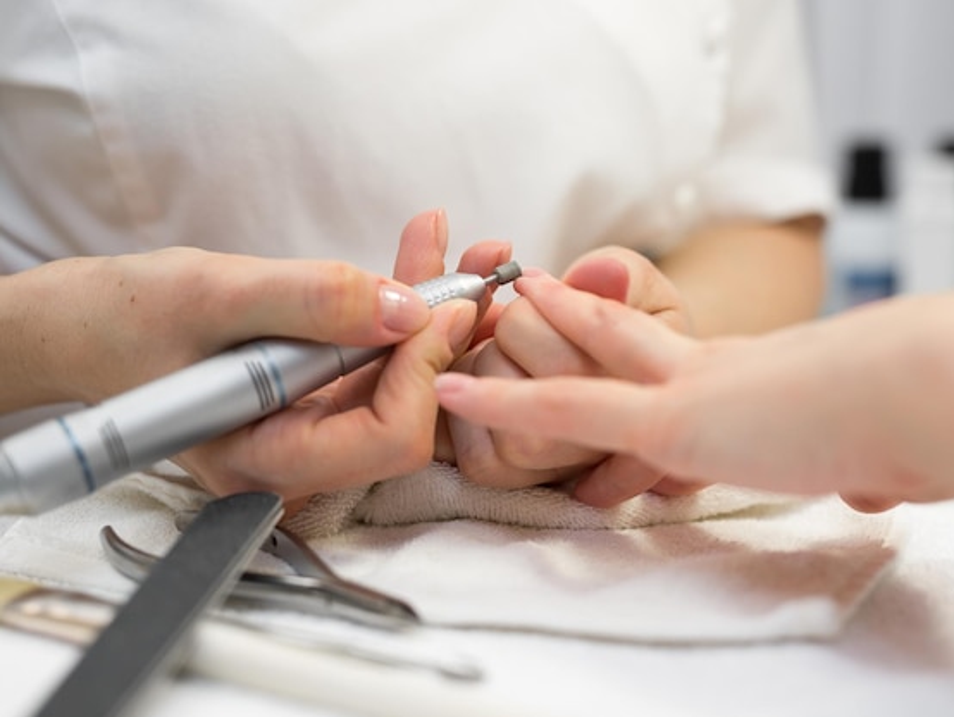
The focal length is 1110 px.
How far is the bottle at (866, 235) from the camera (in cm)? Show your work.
Opposite edges: (863, 138), (863, 303)
Real span across the view ≈ 18.2 cm
Span in pixels = 303 − 138 = 165 px
Depth = focal length × real span / span in pixels = 1110 × 18.2 / 165 = 122.4 cm
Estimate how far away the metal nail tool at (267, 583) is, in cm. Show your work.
Opposite edges: (107, 559), (407, 604)
Real span across the view ≈ 9.4 cm
Span in pixels = √((407 − 107)² + (604 − 559)²) = 303 px
Depth = focal length × real span / span in pixels = 1110 × 9.4 / 303 = 34.4 cm
